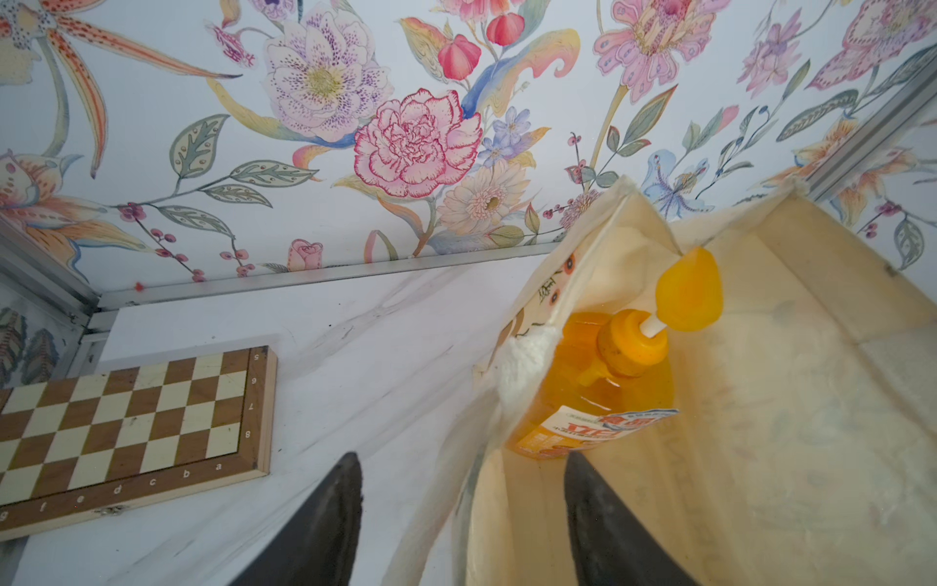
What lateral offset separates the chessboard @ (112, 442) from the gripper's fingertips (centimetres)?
32.1 left
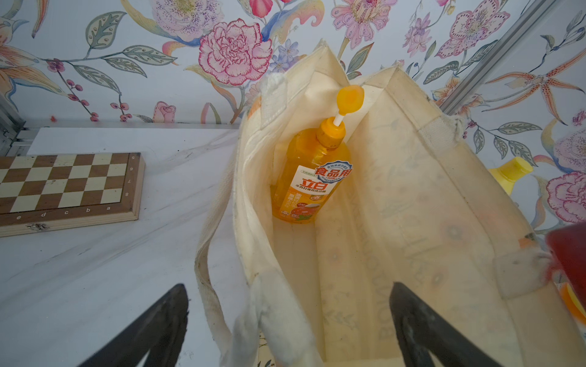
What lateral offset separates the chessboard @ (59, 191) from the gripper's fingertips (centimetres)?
36.1 left
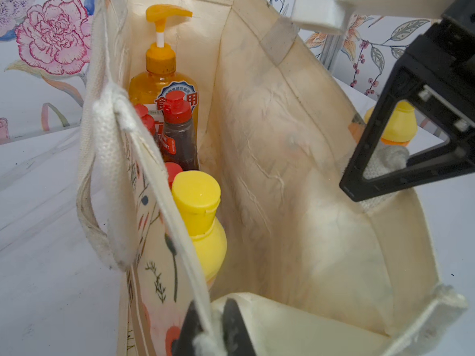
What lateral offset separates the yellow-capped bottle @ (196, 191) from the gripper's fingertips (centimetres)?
1.0 left
